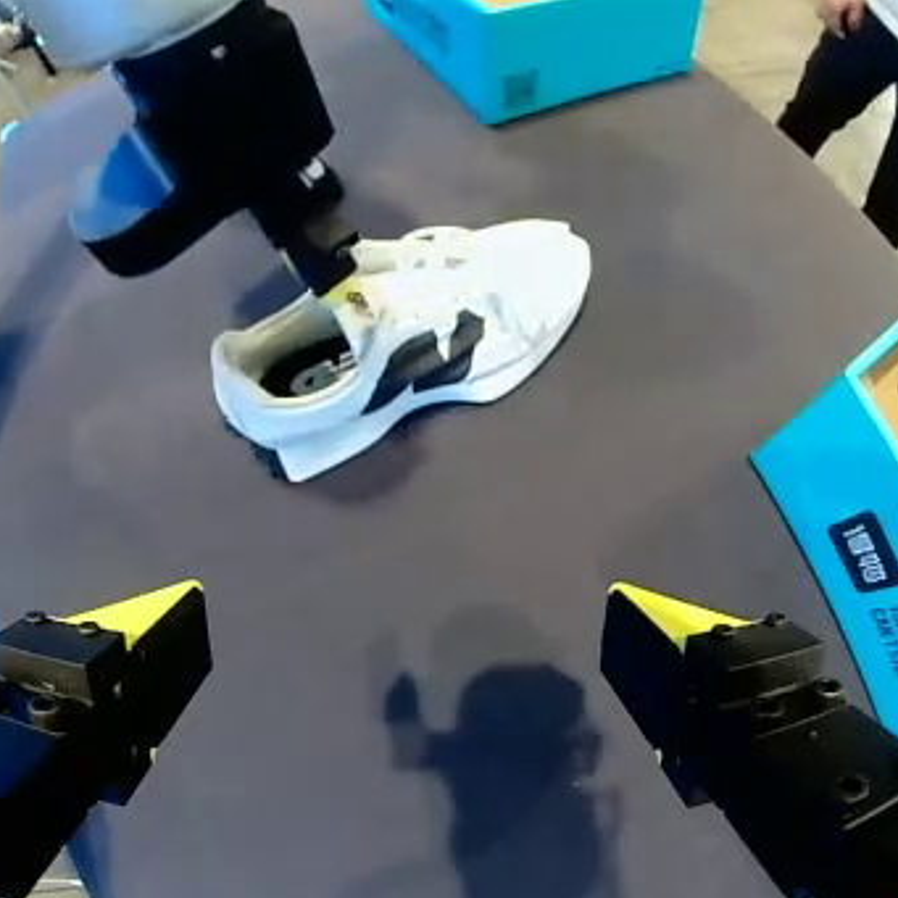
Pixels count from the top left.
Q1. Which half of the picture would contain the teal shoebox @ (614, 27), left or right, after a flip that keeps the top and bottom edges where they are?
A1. left

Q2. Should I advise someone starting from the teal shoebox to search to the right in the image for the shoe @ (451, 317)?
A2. no

